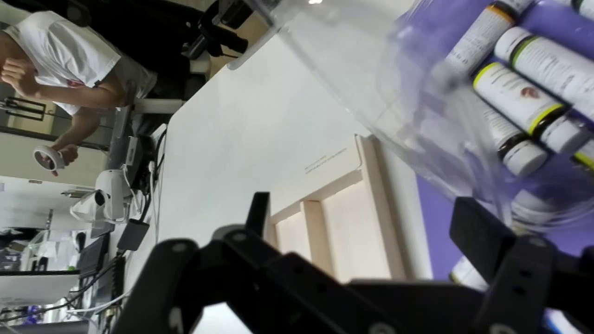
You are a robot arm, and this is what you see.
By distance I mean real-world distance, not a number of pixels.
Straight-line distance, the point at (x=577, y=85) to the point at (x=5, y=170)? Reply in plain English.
About 5.75 m apart.
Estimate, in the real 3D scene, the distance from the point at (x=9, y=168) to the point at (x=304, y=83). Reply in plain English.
Approximately 5.48 m.
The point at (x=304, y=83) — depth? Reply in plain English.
Close to 0.45 m.
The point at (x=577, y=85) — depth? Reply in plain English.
Roughly 0.20 m from the viewpoint.
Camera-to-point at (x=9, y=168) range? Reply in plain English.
Around 4.43 m.
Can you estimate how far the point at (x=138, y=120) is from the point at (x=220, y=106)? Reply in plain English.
Close to 1.00 m.
